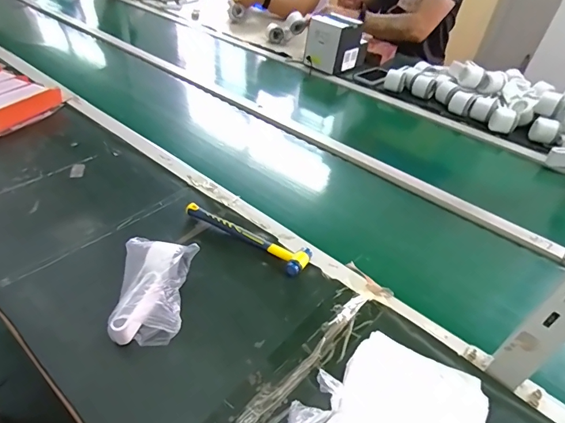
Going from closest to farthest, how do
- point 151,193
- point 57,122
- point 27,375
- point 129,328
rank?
point 129,328, point 151,193, point 57,122, point 27,375

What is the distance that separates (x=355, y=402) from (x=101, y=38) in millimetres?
1494

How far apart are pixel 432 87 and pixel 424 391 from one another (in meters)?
1.00

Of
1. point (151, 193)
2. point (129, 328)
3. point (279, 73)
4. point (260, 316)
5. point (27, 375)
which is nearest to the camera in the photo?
point (129, 328)

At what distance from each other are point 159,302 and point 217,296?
9.7cm

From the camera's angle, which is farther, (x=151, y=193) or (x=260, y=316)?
(x=151, y=193)

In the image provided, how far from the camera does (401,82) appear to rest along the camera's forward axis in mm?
1276

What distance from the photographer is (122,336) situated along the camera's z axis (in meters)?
0.51

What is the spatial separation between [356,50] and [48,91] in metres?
0.93

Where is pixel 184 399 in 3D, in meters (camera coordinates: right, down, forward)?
(-0.124, 0.236, 0.476)

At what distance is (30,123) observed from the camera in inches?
36.73

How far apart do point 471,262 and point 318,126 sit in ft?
3.84

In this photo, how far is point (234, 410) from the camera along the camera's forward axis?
47.6 centimetres

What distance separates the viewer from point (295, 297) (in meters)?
0.62

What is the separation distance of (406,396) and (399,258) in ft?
1.10

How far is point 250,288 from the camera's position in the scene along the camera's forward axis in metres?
0.62

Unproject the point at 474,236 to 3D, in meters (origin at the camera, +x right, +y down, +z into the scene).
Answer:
(0.375, 0.052, 0.821)

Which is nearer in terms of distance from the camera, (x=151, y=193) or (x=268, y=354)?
(x=268, y=354)

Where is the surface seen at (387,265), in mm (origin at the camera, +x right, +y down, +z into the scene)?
(190, 100, 745)

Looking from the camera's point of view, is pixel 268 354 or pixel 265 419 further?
pixel 268 354

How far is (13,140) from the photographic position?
2.883 ft

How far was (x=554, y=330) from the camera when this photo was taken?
1.517 feet

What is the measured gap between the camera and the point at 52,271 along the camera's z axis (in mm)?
607
